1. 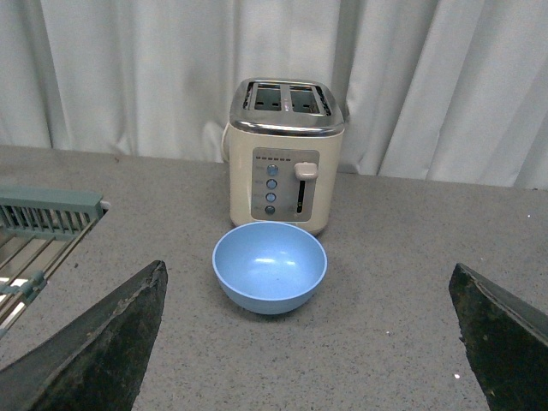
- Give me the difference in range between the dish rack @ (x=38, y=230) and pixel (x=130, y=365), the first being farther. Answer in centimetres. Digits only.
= 53.4
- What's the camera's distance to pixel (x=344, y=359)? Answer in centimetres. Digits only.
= 35.9
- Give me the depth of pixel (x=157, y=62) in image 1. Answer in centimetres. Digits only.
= 63.5
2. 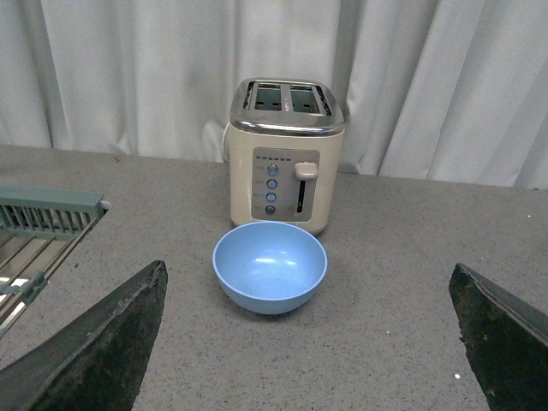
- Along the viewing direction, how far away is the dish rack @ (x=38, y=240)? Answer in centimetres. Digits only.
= 59.6
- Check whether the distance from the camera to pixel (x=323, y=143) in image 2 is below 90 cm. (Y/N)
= Y
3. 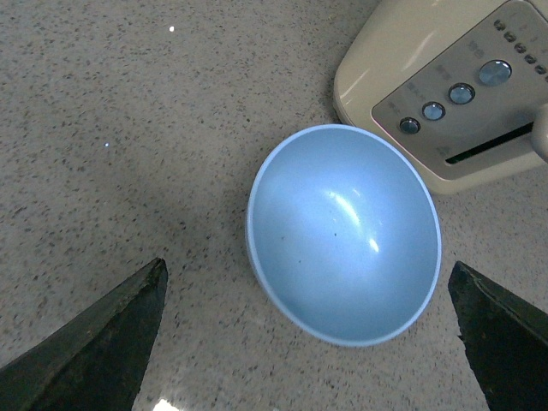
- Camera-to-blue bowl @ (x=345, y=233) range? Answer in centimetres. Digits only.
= 26.3
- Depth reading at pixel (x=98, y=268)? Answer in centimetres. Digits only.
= 19.8
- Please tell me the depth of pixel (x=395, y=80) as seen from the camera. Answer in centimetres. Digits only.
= 22.1
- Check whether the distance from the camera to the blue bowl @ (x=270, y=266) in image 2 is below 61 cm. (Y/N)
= Y
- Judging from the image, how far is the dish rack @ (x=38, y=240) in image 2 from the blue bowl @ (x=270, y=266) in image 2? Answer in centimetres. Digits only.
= 43.0
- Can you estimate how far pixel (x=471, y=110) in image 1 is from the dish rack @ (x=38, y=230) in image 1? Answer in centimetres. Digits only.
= 82.3
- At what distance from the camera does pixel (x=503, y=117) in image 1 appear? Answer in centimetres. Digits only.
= 63.0
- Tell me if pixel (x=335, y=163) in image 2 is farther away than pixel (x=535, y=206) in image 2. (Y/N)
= N
